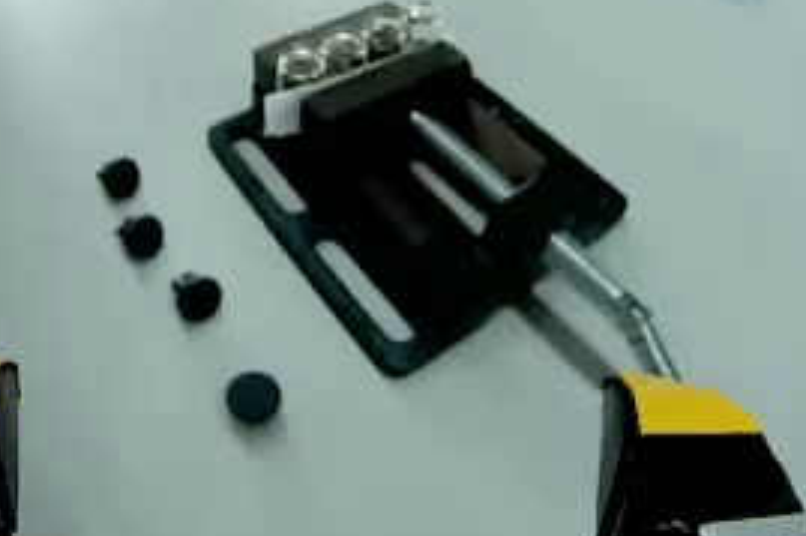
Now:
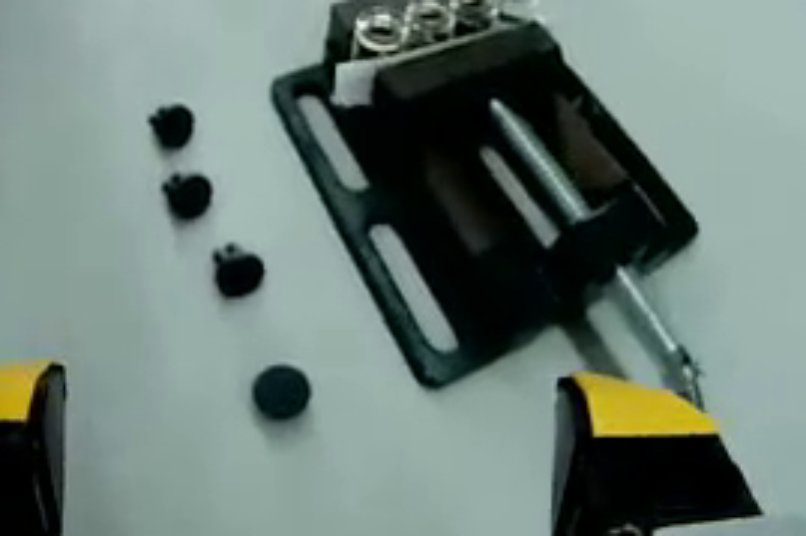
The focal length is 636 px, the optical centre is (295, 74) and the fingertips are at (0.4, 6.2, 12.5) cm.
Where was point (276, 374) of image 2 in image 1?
[246, 381]
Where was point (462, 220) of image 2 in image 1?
[399, 219]
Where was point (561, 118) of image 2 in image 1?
[478, 119]
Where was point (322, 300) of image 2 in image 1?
[279, 313]
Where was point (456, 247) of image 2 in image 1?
[397, 243]
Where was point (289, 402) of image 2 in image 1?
[261, 406]
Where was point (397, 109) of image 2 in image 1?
[324, 131]
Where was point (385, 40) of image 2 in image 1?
[305, 70]
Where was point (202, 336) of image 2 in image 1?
[170, 359]
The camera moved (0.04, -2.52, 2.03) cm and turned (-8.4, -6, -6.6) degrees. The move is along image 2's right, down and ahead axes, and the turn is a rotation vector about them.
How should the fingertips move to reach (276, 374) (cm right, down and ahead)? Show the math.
In image 1: (246, 381)
Lens distortion: large, but it has little effect on this depth
Without the rotation = (246, 381) rotated by (8.4, 6, 6.6) degrees = (286, 268)
Shift in y = 268 - 374 = -106 px
Pixels from centre = 268 - 74 = 194 px
Depth = (focal length * move down - pixels from centre * move ahead) / shift = (636 * (-2.52) - 194 * 2.03) / (-106) = (-1602.72 - 393.82) / (-106) = -1996.54 / (-106) = 18.8 cm
Right of the camera ≈ -0.6 cm
Down from the camera ≈ 9.6 cm
From the fingertips = (right, down, depth) - fingertips = (-0.6, 9.6, 18.8) - (0.4, 6.2, 12.5) = (-1.0, 3.4, 6.3) cm
Between the fingers? no
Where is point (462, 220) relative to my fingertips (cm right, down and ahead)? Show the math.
In image 1: (399, 219)
Lens distortion: small
Without the rotation = (399, 219) rotated by (8.4, 6, 6.6) degrees = (453, 140)
Shift in y = 140 - 220 = -80 px
Pixels from centre = 140 - 74 = 66 px
Depth = (focal length * move down - pixels from centre * move ahead) / shift = (636 * (-2.52) - 66 * 2.03) / (-80) = (-1602.72 - 133.98) / (-80) = -1736.7 / (-80) = 21.7 cm
Right of the camera ≈ 5.9 cm
Down from the camera ≈ 5.2 cm
From the fingertips = (right, down, depth) - fingertips = (5.9, 5.2, 21.7) - (0.4, 6.2, 12.5) = (5.5, -1.0, 9.2) cm
Between the fingers? no
